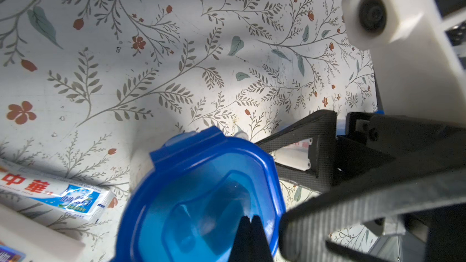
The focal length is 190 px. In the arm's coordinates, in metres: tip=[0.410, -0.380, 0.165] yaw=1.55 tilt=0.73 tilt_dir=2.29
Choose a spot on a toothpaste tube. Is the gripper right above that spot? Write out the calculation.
Toothpaste tube: at (80, 199)
Going straight down, the gripper lands at: (177, 165)
Error right in the image ≈ -0.085 m
Error up in the image ≈ -0.017 m
Image right, in the arm's axes = (cos(yaw), sin(yaw)) = (cos(1.55), sin(1.55)) = (0.021, 1.000)
Image up, in the arm's axes = (-sin(yaw), cos(yaw)) = (-1.000, 0.021)
Move = error right * image right + error up * image up = -0.085 * (0.021, 1.000) + (-0.017) * (-1.000, 0.021) = (0.015, -0.085) m
Target = tip + move = (0.410, -0.380) + (0.015, -0.085) = (0.425, -0.465) m
Length of the move = sqrt(0.015^2 + (-0.085)^2) = 0.086 m
Lined up (within 0.02 m)? 0.086 >= 0.02, so no
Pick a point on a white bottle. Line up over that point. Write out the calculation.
White bottle: at (28, 255)
Going straight down, the gripper lands at: (177, 165)
Error right in the image ≈ -0.111 m
Error up in the image ≈ -0.043 m
Image right, in the arm's axes = (cos(yaw), sin(yaw)) = (cos(1.55), sin(1.55)) = (0.021, 1.000)
Image up, in the arm's axes = (-sin(yaw), cos(yaw)) = (-1.000, 0.021)
Move = error right * image right + error up * image up = -0.111 * (0.021, 1.000) + (-0.043) * (-1.000, 0.021) = (0.041, -0.112) m
Target = tip + move = (0.410, -0.380) + (0.041, -0.112) = (0.451, -0.492) m
Length of the move = sqrt(0.041^2 + (-0.112)^2) = 0.119 m
Lined up before the move (within 0.02 m)? 0.119 >= 0.02, so no
